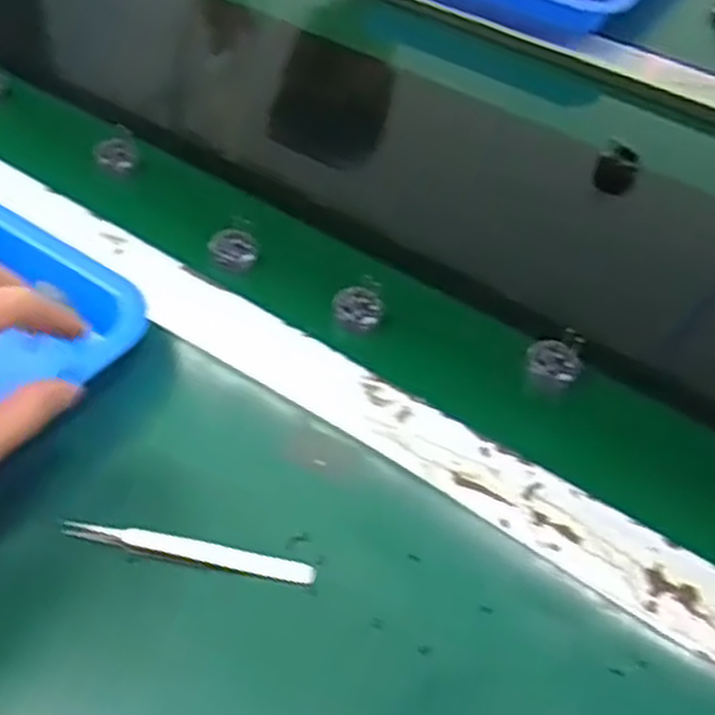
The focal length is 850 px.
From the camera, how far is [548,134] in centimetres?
107.9

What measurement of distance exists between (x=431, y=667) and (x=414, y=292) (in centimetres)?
34.2

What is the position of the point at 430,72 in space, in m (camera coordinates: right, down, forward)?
(0.106, -0.414, 1.240)

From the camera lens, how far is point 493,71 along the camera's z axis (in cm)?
115.6

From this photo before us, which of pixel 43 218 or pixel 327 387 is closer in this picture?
pixel 327 387

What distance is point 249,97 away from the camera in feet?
4.57

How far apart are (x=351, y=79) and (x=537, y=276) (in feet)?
1.63

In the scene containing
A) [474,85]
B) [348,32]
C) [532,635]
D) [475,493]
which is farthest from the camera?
[348,32]

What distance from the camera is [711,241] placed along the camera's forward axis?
106.5 centimetres

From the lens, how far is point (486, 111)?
3.701 feet

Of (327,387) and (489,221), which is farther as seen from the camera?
(489,221)

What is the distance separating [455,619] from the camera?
371mm

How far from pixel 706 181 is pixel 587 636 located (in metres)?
0.83

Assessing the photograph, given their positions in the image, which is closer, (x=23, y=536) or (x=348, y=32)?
(x=23, y=536)

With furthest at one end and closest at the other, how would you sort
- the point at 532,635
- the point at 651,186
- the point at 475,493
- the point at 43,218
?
1. the point at 651,186
2. the point at 43,218
3. the point at 475,493
4. the point at 532,635

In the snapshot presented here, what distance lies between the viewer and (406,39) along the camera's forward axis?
1248mm

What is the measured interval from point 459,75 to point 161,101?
0.82 m

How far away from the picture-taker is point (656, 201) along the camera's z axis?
42.02 inches

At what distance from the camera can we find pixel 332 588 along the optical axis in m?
0.38

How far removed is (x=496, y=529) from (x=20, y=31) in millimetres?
1081

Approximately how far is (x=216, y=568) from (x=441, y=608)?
102 millimetres

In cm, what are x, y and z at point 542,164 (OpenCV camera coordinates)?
(23.7, -24.7, 109.2)

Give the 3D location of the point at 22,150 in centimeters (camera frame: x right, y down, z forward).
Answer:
(-25.4, -15.6, 63.6)
